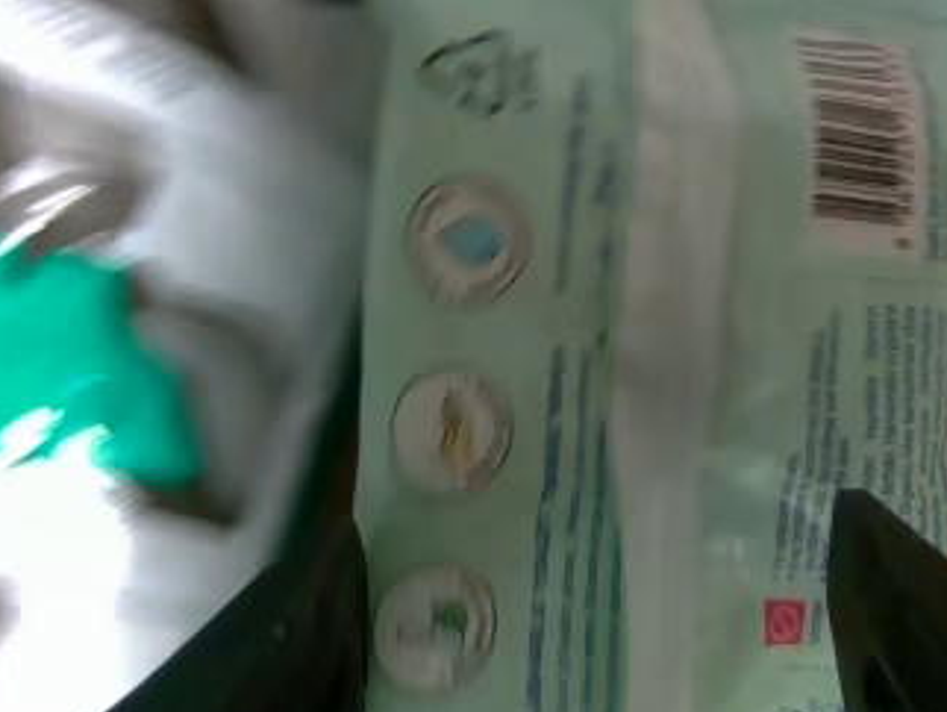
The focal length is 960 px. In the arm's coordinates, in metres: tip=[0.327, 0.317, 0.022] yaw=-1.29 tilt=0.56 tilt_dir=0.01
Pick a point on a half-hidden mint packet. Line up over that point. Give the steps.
Half-hidden mint packet: at (674, 210)
Where the gripper would land: (574, 590)
Gap right in the image ≈ 0.009 m
Gap up in the image ≈ 0.038 m
Image right, in the arm's axes = (cos(yaw), sin(yaw)) = (cos(-1.29), sin(-1.29)) = (0.277, -0.961)
Image up, in the arm's axes = (-sin(yaw), cos(yaw)) = (0.961, 0.277)
Move = gap right × image right + gap up × image up = 0.009 × (0.277, -0.961) + 0.038 × (0.961, 0.277) = (0.039, 0.002) m
Goal = tip + move = (0.327, 0.317) + (0.039, 0.002) = (0.366, 0.319) m
Length of the move = √(0.039² + 0.002²) = 0.039 m
Lined up before moving (within 0.02 m)? 0.039 ≥ 0.02, so no
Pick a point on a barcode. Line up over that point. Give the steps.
Barcode: at (863, 83)
Where the gripper would land: (574, 590)
Gap right in the image ≈ 0.032 m
Gap up in the image ≈ 0.053 m
Image right, in the arm's axes = (cos(yaw), sin(yaw)) = (cos(-1.29), sin(-1.29)) = (0.277, -0.961)
Image up, in the arm's axes = (-sin(yaw), cos(yaw)) = (0.961, 0.277)
Move = gap right × image right + gap up × image up = 0.032 × (0.277, -0.961) + 0.053 × (0.961, 0.277) = (0.060, -0.016) m
Goal = tip + move = (0.327, 0.317) + (0.060, -0.016) = (0.387, 0.301) m
Length of the move = √(0.060² + (-0.016)²) = 0.062 m
Lined up before moving (within 0.02 m)? 0.062 ≥ 0.02, so no
